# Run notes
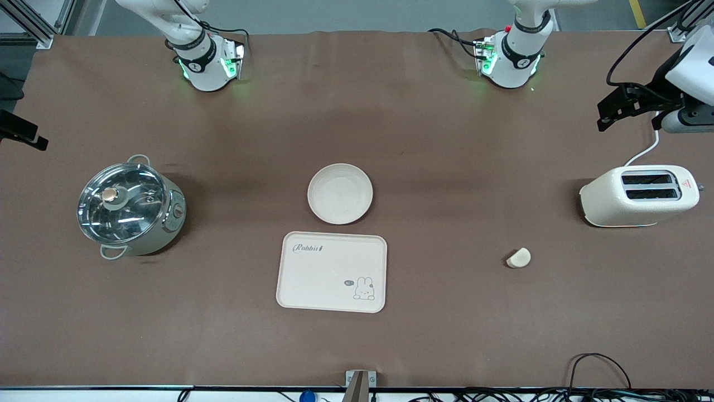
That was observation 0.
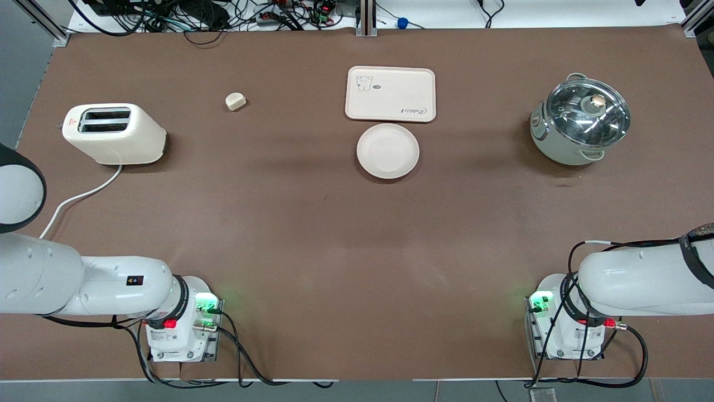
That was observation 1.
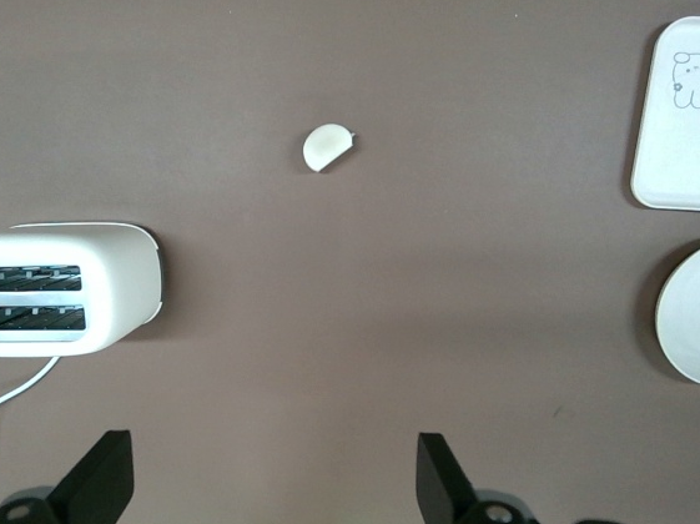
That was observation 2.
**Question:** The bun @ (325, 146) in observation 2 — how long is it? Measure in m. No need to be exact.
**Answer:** 0.06

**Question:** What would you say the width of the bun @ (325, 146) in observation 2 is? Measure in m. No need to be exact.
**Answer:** 0.04

